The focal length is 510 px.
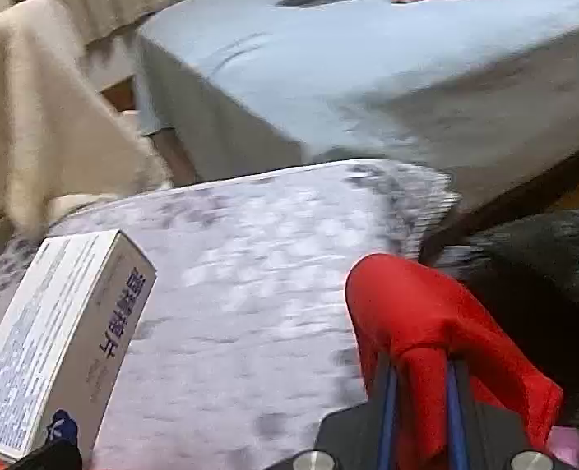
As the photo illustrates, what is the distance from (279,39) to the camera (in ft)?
3.777

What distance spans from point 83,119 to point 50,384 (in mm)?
671

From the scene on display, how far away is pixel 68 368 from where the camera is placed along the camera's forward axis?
0.166 metres

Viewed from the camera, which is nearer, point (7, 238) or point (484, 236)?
point (484, 236)

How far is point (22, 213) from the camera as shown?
2.012 ft

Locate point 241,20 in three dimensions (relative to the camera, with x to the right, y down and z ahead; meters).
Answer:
(-0.176, -0.650, 1.461)

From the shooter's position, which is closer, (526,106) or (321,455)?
(321,455)

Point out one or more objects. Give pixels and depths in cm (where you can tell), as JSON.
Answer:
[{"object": "red cloth", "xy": [435, 334], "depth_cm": 11.1}, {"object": "small pink scrap", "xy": [571, 444]}]

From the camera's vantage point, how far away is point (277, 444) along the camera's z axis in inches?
12.38

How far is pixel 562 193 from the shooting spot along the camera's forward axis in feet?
3.598

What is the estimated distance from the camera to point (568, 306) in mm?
334

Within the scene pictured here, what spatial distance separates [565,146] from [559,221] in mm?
764

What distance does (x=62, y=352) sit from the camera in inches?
6.54

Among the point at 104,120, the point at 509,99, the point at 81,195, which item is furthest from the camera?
the point at 509,99

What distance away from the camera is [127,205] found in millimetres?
633

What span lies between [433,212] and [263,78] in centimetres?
55.5

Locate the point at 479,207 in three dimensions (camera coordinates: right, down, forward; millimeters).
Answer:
(372, -56, 944)

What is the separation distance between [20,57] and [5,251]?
0.275 meters
